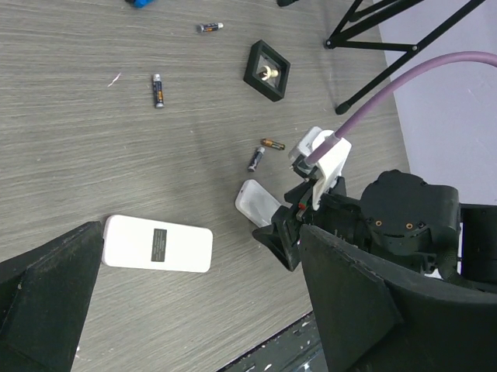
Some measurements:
How far should the end effector advance along its axis to be level with the battery at (158, 94) in cm? A rough figure will do.
=> 27 centimetres
Right or left: which way to slide the gripper toward the battery at (158, 94)?
=> left
